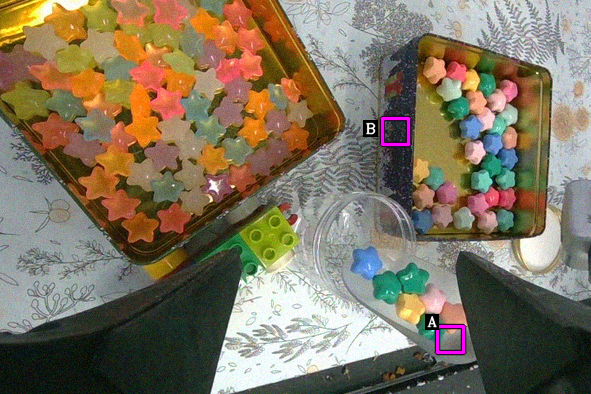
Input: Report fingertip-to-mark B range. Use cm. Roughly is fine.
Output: 19
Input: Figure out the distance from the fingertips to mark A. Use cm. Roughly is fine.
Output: 14
